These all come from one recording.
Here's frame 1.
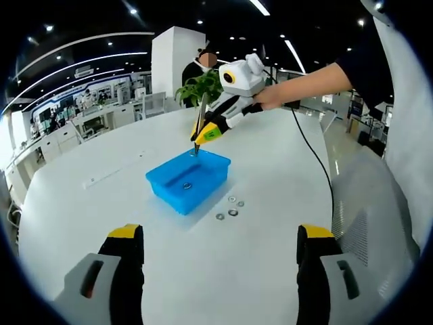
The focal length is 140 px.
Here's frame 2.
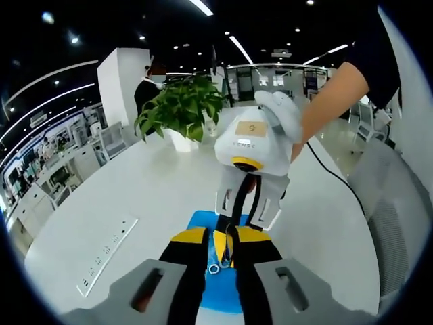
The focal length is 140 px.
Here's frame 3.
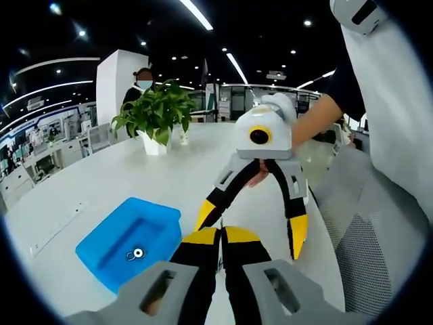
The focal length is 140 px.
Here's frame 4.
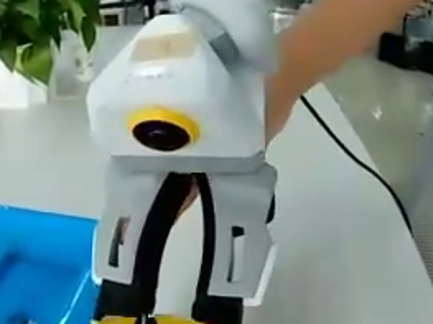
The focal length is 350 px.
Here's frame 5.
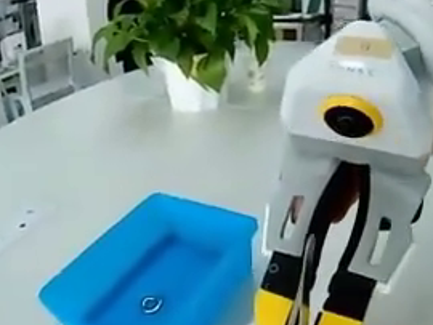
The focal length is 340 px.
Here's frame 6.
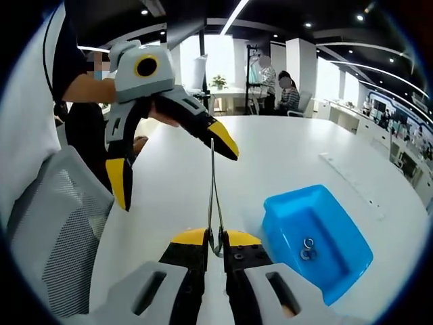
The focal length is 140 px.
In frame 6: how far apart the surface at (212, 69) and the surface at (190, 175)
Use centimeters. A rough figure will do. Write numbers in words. four hundred eleven centimetres
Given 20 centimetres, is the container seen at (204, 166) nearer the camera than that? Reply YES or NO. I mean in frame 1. NO
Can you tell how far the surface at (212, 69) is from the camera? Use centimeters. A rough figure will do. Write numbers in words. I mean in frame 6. three hundred thirty-eight centimetres
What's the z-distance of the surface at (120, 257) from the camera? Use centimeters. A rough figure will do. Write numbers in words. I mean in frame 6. fourteen centimetres
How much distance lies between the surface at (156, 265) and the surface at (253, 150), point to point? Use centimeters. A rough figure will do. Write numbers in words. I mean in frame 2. ten centimetres
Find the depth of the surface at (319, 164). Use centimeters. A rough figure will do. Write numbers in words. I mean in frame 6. thirty-three centimetres
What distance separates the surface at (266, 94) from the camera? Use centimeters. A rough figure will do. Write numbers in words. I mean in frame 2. eleven centimetres
